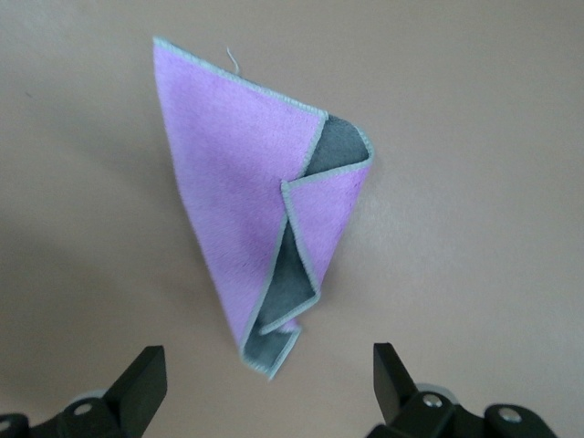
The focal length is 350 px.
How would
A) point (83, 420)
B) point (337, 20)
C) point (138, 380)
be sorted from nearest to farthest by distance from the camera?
point (83, 420), point (138, 380), point (337, 20)

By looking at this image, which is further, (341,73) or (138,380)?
(341,73)

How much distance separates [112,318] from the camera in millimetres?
283

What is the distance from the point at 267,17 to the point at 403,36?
0.10 meters

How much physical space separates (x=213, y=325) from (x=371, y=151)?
0.609 feet

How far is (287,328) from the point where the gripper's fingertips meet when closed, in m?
0.12

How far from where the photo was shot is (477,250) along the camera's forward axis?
281mm

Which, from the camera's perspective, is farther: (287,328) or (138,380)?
(287,328)

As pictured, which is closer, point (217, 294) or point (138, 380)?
point (138, 380)

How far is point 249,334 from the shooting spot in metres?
0.28

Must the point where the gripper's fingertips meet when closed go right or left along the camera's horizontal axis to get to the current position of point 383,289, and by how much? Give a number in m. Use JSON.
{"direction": "right", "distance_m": 0.083}

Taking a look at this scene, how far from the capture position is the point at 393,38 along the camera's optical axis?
266 mm

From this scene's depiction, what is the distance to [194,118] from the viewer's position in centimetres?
26.0

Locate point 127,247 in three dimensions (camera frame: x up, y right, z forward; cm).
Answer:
(-2.2, -13.2, 27.8)

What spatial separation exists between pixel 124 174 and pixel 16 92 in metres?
0.10

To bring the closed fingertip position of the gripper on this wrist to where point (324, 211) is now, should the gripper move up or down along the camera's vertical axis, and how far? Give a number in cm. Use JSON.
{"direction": "up", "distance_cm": 6.7}

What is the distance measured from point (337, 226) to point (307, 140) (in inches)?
2.68

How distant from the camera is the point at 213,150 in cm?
26.4

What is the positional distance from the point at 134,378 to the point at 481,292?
0.864 feet

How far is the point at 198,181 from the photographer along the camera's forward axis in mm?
268

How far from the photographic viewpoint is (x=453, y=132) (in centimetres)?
27.3

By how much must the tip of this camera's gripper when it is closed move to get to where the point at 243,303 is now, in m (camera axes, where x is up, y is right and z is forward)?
(-0.005, -0.029, 0.113)

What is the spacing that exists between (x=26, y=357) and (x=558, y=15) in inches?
19.55

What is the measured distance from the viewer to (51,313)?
28.2 cm

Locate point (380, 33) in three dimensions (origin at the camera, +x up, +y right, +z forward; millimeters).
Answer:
(142, 65, 266)

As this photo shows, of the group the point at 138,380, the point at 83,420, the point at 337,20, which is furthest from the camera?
the point at 337,20

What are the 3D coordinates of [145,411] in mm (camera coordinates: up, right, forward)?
(-70, -55, 128)
